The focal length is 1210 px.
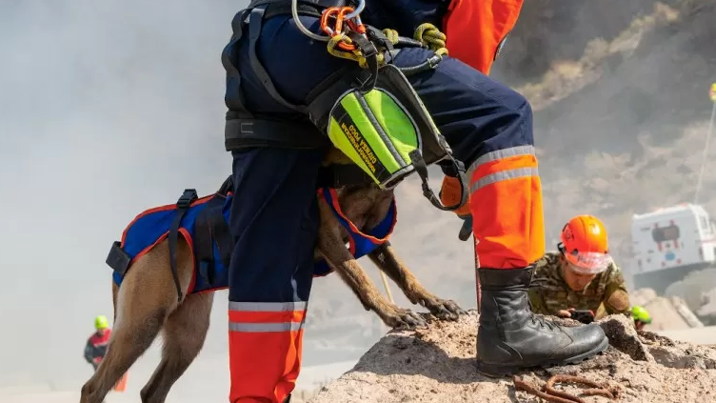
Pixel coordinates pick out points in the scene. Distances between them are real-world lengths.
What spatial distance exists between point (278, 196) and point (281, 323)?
39 centimetres

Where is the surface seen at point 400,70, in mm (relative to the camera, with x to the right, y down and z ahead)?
(122, -378, 3465)

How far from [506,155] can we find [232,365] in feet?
3.60

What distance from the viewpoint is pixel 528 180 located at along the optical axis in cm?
344

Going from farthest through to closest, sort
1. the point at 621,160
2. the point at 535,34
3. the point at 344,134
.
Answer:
1. the point at 535,34
2. the point at 621,160
3. the point at 344,134

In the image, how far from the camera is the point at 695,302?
1933 centimetres

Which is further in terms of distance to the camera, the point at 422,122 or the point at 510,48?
the point at 510,48

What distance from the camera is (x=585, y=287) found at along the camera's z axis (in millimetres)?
7177

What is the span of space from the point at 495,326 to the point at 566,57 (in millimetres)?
35540

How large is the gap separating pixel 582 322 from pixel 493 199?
89 cm

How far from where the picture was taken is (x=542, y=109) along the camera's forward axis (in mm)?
36290

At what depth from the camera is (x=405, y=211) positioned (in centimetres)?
3674

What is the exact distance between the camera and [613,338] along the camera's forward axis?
13.0 feet

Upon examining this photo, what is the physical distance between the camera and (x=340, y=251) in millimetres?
3976

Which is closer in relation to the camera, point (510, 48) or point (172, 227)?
point (172, 227)

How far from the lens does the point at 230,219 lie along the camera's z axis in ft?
12.7

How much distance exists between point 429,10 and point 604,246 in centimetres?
372

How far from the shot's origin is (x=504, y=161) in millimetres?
3446

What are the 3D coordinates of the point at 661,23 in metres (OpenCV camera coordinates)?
(8.94, -5.25, 35.09)

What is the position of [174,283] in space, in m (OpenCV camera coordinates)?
(-0.68, 0.30, 4.53)

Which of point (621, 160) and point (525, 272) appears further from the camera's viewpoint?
point (621, 160)

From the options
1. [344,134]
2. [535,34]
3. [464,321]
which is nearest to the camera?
[344,134]

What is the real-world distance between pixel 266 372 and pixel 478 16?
128cm
